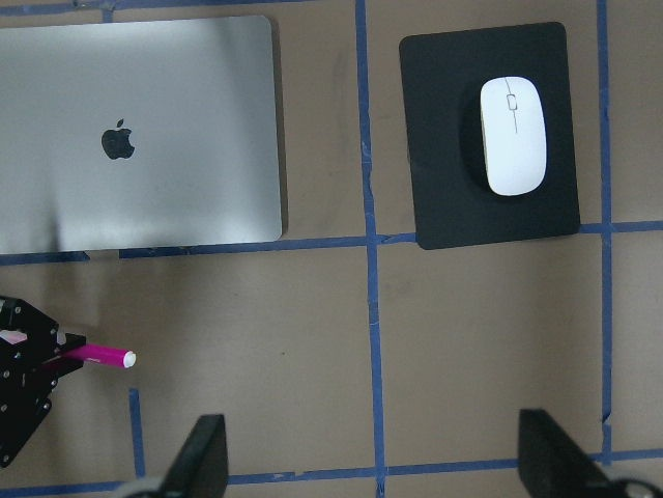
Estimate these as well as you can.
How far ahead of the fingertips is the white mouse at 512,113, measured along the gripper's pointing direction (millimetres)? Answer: 301 millimetres
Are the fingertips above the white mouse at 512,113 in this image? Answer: no
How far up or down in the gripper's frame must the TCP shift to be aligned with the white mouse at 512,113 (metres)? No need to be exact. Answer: up: 0.15 metres
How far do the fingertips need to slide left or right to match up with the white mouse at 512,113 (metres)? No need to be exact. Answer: right: 0.15 metres
